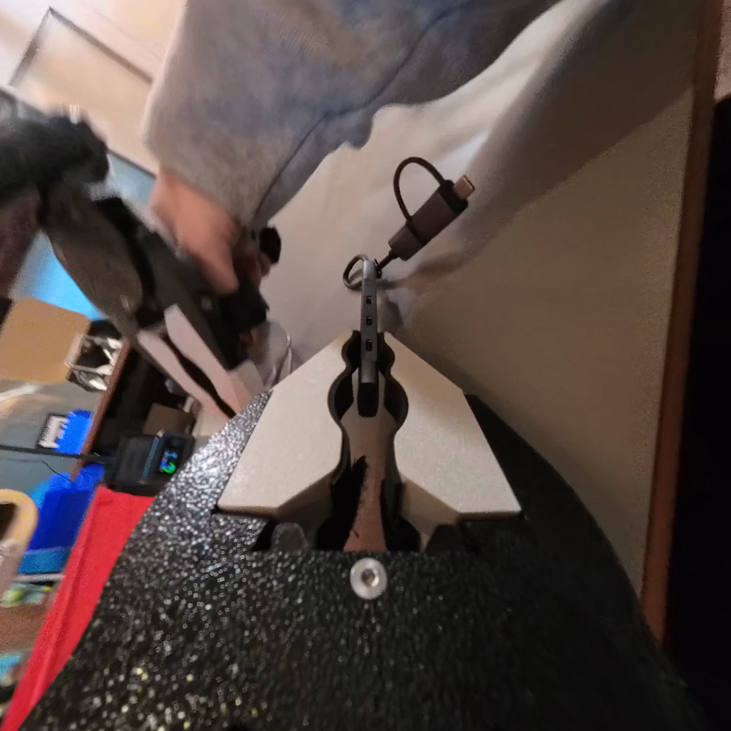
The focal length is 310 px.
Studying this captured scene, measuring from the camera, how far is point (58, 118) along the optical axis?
0.134m

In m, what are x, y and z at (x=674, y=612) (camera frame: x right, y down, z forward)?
(0.073, 0.058, 0.072)

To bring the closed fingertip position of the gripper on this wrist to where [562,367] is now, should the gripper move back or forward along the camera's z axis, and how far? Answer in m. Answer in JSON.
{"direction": "back", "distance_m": 0.046}

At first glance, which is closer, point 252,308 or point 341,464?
point 341,464

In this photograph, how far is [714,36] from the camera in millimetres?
105

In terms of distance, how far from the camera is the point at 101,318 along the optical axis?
9.895ft

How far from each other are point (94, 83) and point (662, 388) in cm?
497.0

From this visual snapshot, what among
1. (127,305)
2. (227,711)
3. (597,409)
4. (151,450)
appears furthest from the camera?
(151,450)

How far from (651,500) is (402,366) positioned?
0.249 feet

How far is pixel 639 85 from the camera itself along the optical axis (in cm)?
11.4

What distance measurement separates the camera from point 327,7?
0.108 meters

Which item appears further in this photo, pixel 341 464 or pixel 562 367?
pixel 562 367

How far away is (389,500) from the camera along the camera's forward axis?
0.261 ft

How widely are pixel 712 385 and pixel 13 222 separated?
24.5cm

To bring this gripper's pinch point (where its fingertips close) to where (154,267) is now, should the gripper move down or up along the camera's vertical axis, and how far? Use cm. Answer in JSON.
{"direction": "up", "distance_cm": 2.8}

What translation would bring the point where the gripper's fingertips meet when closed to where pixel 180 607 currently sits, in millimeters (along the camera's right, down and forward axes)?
(-28, 52, -106)

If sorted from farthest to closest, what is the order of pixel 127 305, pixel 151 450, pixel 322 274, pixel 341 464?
pixel 151 450 → pixel 322 274 → pixel 127 305 → pixel 341 464

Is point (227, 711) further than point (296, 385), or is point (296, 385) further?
point (296, 385)

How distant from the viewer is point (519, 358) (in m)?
0.119

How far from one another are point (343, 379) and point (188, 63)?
14.5 cm

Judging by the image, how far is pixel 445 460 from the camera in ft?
0.244

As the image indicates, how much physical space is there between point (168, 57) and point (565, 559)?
21.6cm

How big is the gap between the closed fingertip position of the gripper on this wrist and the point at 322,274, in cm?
17.1

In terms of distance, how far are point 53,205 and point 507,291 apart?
203mm

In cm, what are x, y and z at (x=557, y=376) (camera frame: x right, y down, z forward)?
(6.7, 0.4, 10.7)

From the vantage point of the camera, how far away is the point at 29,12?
2.770m

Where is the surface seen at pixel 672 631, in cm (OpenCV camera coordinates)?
(7.2, 6.2, 7.1)
